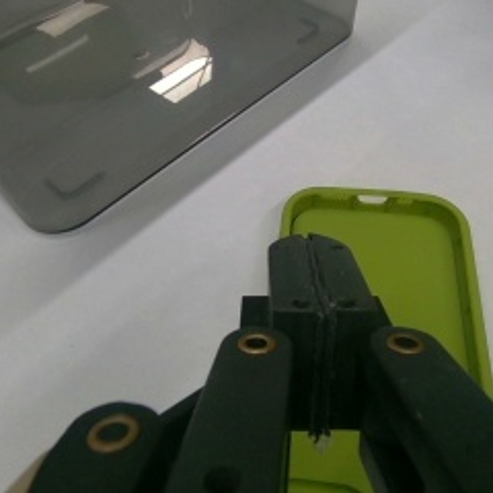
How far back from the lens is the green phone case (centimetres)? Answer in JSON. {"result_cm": 18}
